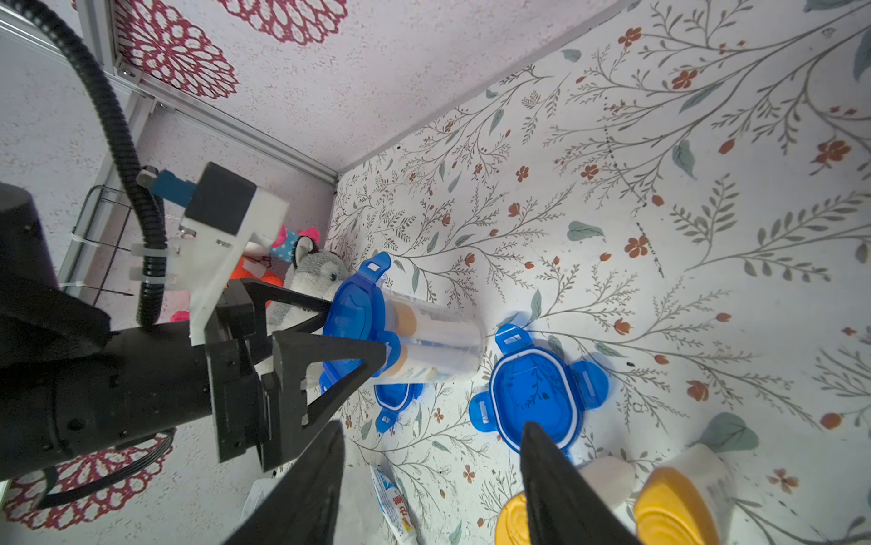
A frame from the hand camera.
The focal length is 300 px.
Operator: Gripper needs to face the white toothpaste tube. What's the shift across and up/down (metres)? Tell me briefly.
Robot: Move 0.048 meters left and 0.294 meters down.
Operator: What planar nudge makes the fingers point straight at the bottle @ (685, 504) (metres)? Tell me briefly.
Robot: Slide 0.090 meters right and 0.032 meters down.
Operator: how far away is the bottle @ (685, 504) from the camera in this shot
Measure in metres. Tell me briefly.
Robot: Looks like 0.109 meters.
